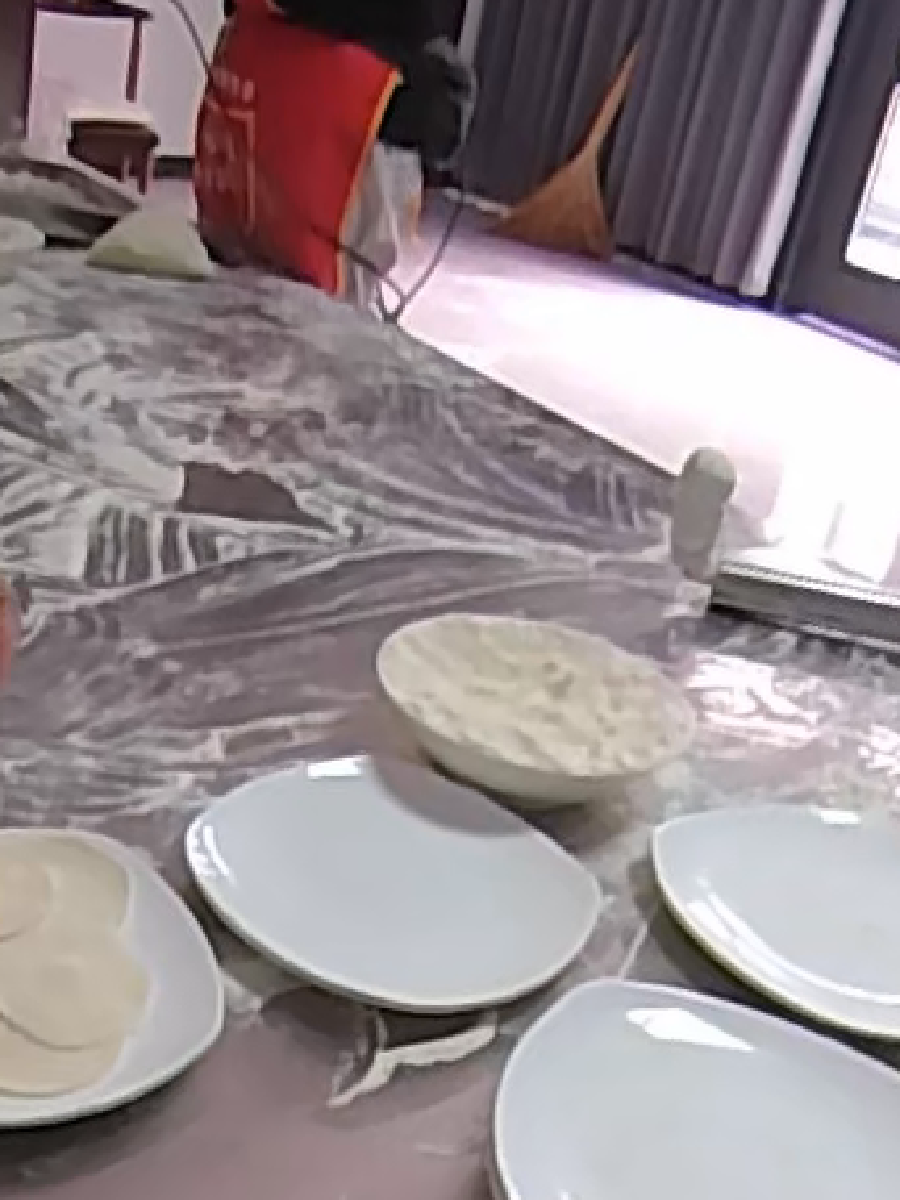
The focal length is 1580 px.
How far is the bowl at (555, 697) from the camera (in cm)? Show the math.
Edge pixels: (375, 668), (689, 746)
Real span ≈ 18.4 cm
Apparent span = √((689 − 375)² + (746 − 668)²) = 324 px
Distance from the camera = focal length × real span ÷ apparent span = 1580 × 18.4 ÷ 324 = 89.7 cm
